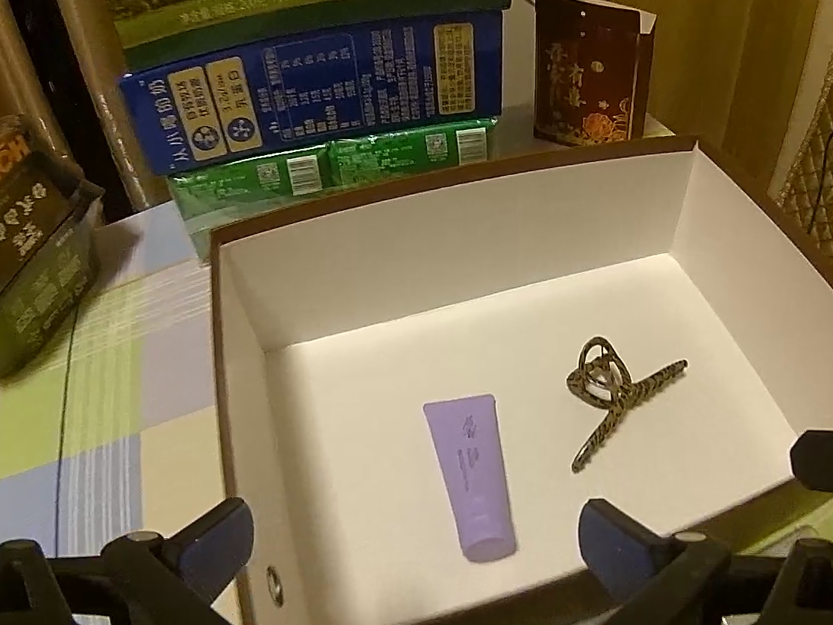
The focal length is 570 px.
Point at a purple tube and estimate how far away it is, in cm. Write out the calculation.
Location: (463, 428)
Endpoints: (445, 484), (505, 475)
Size in the image = sqrt((505 - 445)**2 + (484 - 475)**2) = 61 px
Actual size ~ 3.5 cm
Depth = focal length * actual size / size in the image = 570 * 3.5 / 61 = 32.7 cm
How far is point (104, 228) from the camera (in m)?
0.54
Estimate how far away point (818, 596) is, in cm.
7.4
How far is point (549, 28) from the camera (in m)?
0.46
